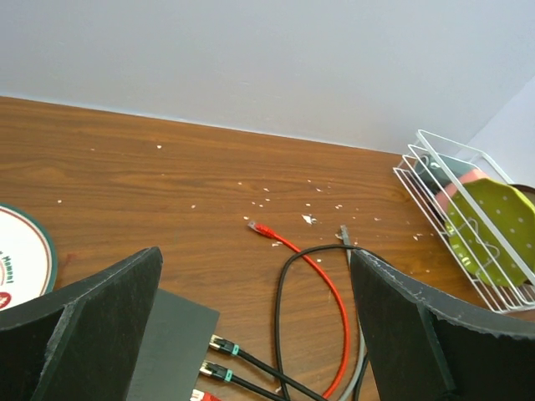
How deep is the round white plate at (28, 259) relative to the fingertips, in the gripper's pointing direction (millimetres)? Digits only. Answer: 107
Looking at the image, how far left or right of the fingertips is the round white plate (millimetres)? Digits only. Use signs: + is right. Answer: -254
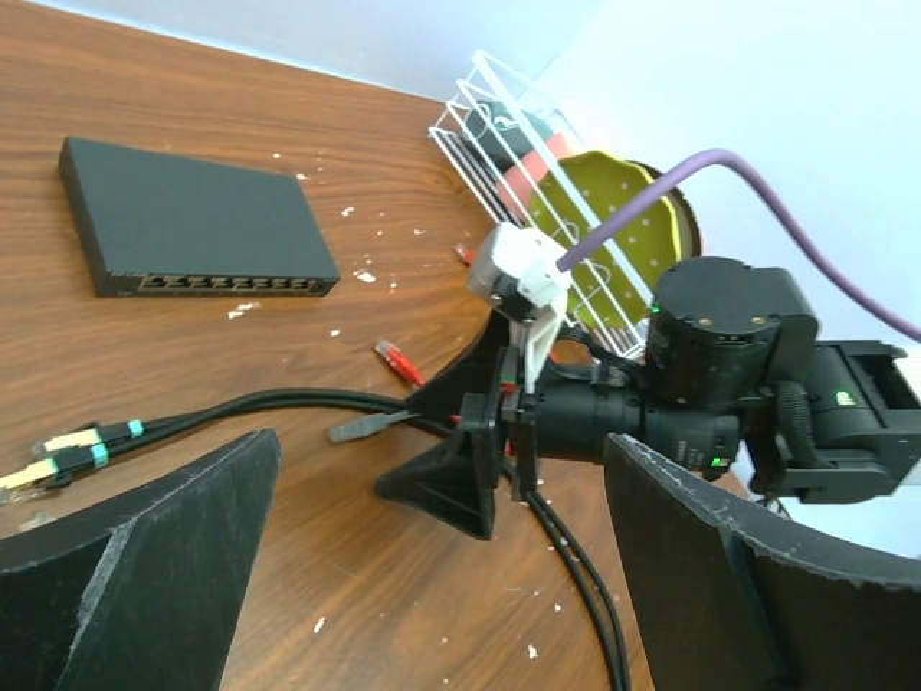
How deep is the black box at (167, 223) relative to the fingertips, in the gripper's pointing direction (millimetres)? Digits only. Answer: 209
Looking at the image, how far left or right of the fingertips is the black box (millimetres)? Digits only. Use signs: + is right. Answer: -178
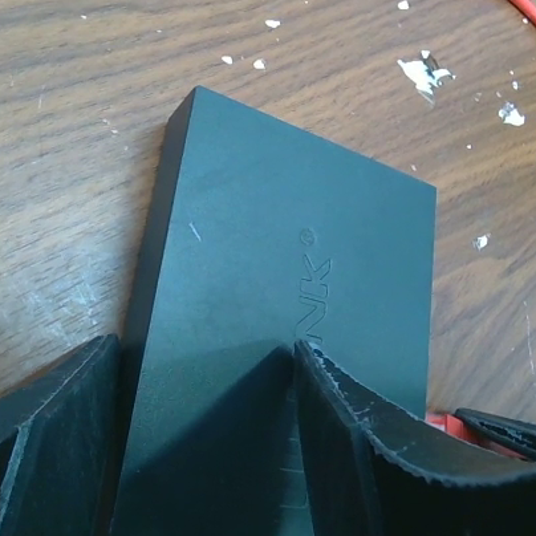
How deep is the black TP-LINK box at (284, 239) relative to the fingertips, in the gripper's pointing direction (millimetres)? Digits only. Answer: 29
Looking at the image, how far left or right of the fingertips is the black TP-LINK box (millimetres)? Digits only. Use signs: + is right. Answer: 23
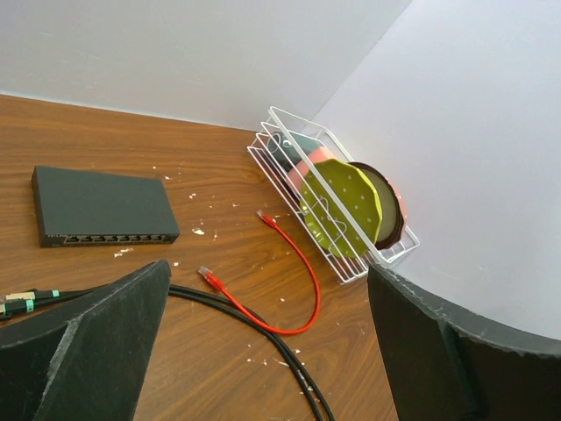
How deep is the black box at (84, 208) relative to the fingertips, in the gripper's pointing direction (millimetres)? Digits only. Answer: 194
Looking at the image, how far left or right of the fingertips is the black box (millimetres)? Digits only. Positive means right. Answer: -230
